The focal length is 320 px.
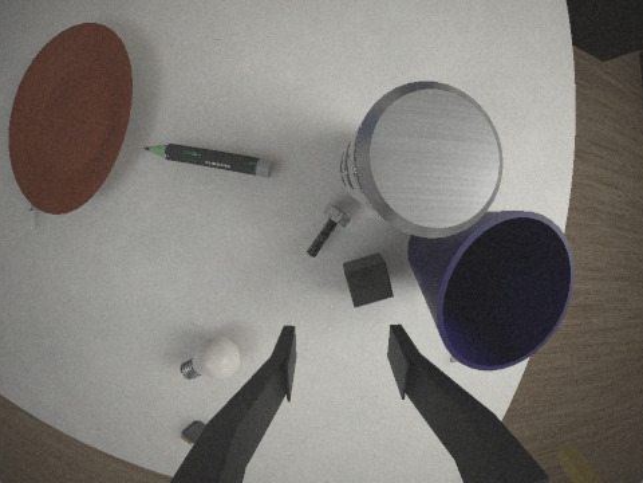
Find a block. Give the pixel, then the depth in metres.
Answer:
(367, 279), 0.211 metres

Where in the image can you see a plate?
(70,117)

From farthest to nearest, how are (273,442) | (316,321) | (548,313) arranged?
(273,442) → (316,321) → (548,313)

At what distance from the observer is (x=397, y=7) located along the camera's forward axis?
7.75 inches

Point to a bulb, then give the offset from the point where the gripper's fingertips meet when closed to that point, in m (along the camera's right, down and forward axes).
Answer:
(212, 360), offset (-0.094, 0.039, 0.063)

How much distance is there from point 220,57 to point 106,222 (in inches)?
6.72

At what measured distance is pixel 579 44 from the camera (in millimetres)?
853

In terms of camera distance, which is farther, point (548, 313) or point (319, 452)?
point (319, 452)

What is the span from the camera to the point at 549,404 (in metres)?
1.234

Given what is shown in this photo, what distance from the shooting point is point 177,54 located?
20.6 centimetres

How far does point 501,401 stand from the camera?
0.266 metres

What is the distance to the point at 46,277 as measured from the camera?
0.248 metres

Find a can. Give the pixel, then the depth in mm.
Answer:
[425, 160], 93 mm

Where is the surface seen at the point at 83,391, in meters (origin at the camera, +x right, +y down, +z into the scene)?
(-0.289, 0.182, 0.276)

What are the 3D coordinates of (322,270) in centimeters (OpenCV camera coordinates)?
(0.1, 2.2, 23.9)

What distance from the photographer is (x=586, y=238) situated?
1.054 metres

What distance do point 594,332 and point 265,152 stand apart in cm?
179.4

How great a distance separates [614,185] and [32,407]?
2.012m

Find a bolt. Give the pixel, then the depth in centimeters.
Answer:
(328, 227), 21.9 centimeters

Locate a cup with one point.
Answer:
(496, 286)

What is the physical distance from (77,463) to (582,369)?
3412 millimetres

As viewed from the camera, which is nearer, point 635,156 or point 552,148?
point 552,148

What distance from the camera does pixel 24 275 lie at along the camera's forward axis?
0.815 ft
